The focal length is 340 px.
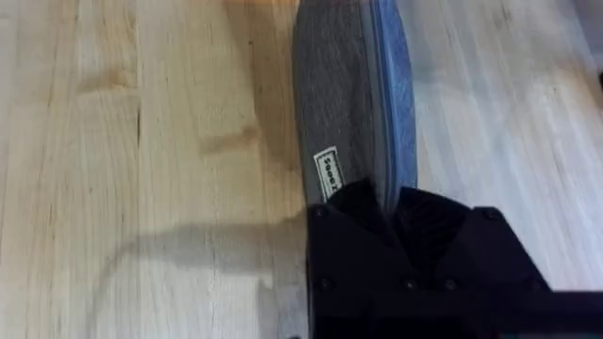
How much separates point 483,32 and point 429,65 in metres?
0.069

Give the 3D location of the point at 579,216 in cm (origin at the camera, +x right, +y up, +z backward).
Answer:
(23.2, -3.6, -28.3)

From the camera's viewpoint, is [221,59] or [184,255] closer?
[184,255]

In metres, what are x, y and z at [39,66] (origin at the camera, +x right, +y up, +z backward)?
(-0.209, 0.086, -0.276)

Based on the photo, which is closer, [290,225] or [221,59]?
[290,225]

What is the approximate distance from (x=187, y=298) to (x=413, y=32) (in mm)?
294

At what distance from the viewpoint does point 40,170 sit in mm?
254

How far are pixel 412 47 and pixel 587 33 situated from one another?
0.180 meters

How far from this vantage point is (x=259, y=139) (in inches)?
10.83

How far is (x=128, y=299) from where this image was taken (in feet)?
0.777

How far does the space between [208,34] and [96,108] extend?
11.0 centimetres

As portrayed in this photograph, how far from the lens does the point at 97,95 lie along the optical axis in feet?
0.896

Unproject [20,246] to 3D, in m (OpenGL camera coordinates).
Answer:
(-0.195, -0.051, -0.240)

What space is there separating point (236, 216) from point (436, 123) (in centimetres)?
18.4

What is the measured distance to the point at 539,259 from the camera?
27.0 centimetres

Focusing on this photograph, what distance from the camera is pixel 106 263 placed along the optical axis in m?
0.242

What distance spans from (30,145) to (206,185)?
0.444 feet

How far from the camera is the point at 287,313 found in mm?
243

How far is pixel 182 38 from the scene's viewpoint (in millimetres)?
293

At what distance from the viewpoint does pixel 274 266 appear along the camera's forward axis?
251mm

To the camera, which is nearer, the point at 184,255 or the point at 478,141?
the point at 184,255
